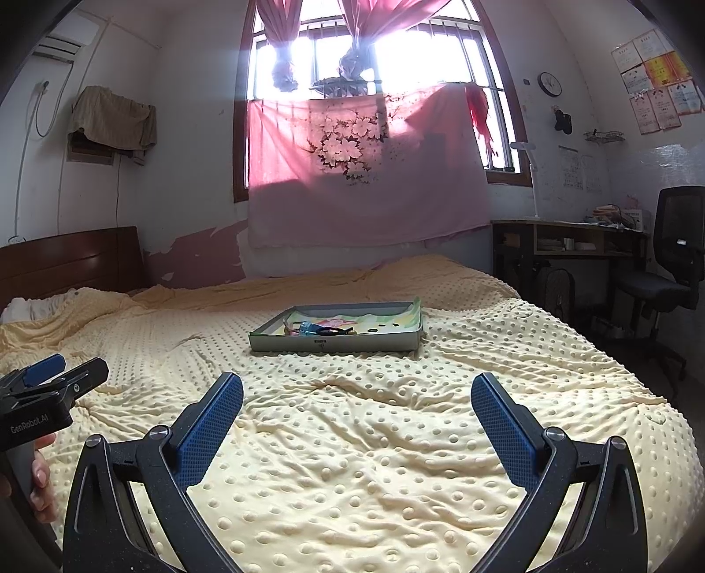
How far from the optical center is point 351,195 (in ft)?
4.47

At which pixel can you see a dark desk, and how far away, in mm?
[569,243], 1004 mm

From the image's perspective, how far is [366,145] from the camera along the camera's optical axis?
1.30m

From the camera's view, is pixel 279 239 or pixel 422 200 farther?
pixel 279 239

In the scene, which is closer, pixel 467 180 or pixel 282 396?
pixel 282 396

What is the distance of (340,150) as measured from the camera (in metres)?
1.32

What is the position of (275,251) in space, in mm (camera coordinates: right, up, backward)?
(-445, 260, -1475)

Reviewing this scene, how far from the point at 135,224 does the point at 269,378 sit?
1.95 meters

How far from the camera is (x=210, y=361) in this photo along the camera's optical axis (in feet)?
1.56

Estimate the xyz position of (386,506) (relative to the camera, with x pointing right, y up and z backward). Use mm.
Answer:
(26, -174, -176)

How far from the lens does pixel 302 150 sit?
1.34 m

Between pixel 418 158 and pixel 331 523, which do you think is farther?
pixel 418 158

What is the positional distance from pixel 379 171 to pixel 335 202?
0.29m

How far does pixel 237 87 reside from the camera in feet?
4.06

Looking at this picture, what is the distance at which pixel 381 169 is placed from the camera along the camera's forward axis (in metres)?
1.32

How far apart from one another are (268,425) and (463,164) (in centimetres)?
147.4

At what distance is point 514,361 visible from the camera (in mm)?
368

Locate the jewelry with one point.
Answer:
(320, 329)

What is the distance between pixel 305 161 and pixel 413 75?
0.88m
